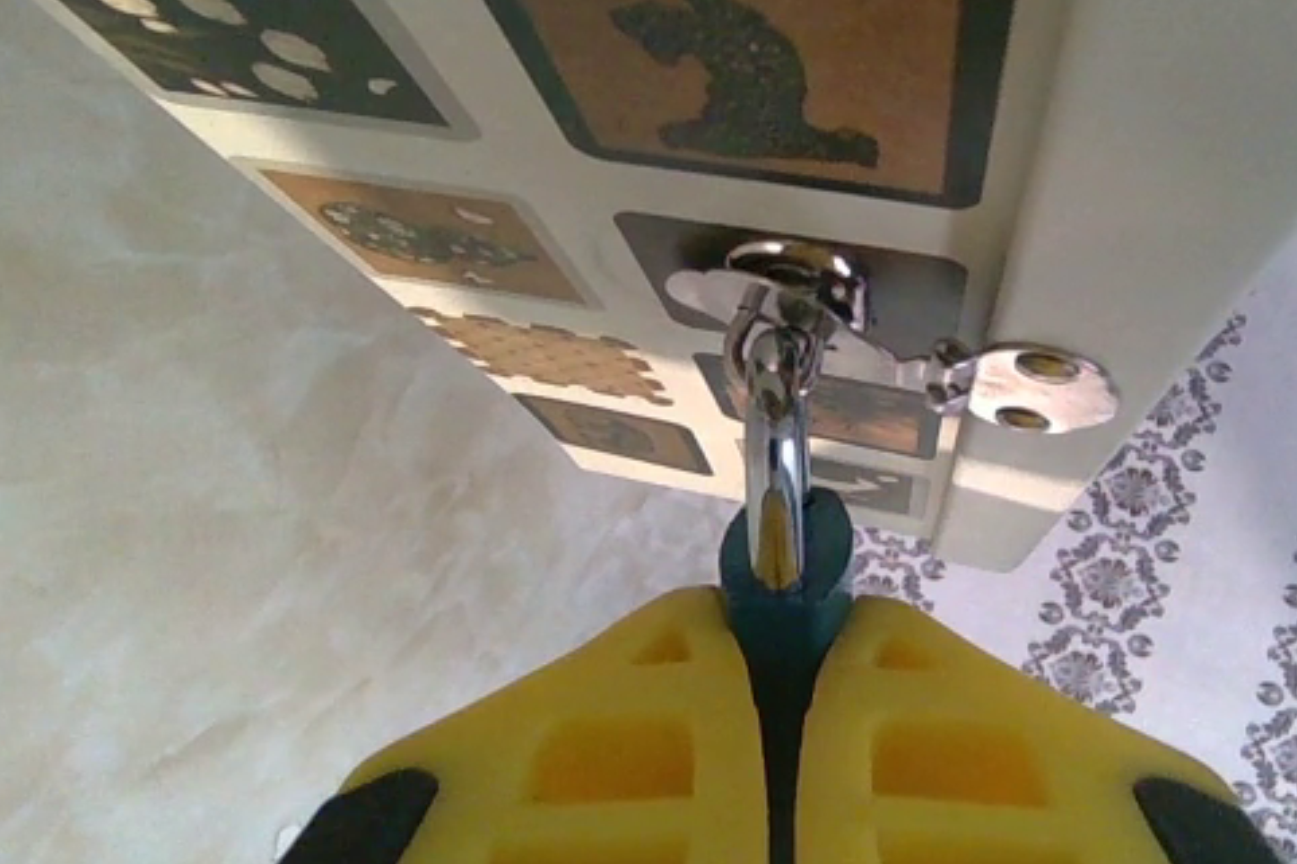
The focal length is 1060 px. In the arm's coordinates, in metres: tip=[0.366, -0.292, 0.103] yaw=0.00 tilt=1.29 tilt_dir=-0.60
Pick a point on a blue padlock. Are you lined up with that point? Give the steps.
Blue padlock: at (797, 563)
Where the gripper would land if lowered vertically: (6, 367)
Gap right in the image ~ 0.004 m
Gap up in the image ~ 0.018 m (as if seen from straight overhead; perspective puts the point's pixel below the landing spot)
Image right, in the arm's axes = (cos(yaw), sin(yaw)) = (cos(0.00), sin(0.00)) = (1.000, 0.000)
Image up, in the arm's axes = (-sin(yaw), cos(yaw)) = (0.000, 1.000)
Move = gap right * image right + gap up * image up = 0.004 * (1.000, 0.000) + 0.018 * (0.000, 1.000) = (0.004, 0.018) m
New position = tip + move = (0.366, -0.292) + (0.004, 0.018) = (0.370, -0.274) m
Length of the move = sqrt(0.004**2 + 0.018**2) = 0.018 m
Lined up (within 0.02 m)? 0.018 < 0.02, so yes
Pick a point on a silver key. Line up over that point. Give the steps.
Silver key: at (779, 429)
Where the gripper would land if lowered vertically: (6, 367)
Gap right in the image ~ 0.011 m
Gap up in the image ~ 0.025 m (as if seen from straight overhead; perspective puts the point's pixel below the landing spot)
Image right, in the arm's axes = (cos(yaw), sin(yaw)) = (cos(0.00), sin(0.00)) = (1.000, 0.000)
Image up, in the arm's axes = (-sin(yaw), cos(yaw)) = (0.000, 1.000)
Move = gap right * image right + gap up * image up = 0.011 * (1.000, 0.000) + 0.025 * (0.000, 1.000) = (0.011, 0.025) m
New position = tip + move = (0.366, -0.292) + (0.011, 0.025) = (0.377, -0.267) m
Length of the move = sqrt(0.011**2 + 0.025**2) = 0.027 m
Lined up before the move (within 0.02 m)? 0.027 >= 0.02, so no
